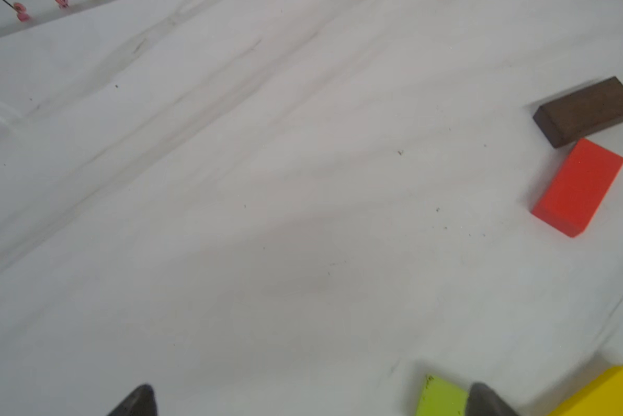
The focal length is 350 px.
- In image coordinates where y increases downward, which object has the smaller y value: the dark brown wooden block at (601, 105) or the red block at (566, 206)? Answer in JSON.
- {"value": "the dark brown wooden block"}
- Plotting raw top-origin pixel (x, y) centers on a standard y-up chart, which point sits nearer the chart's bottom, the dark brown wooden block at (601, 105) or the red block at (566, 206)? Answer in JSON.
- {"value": "the dark brown wooden block"}
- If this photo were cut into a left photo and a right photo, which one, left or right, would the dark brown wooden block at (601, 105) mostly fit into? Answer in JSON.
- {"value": "right"}
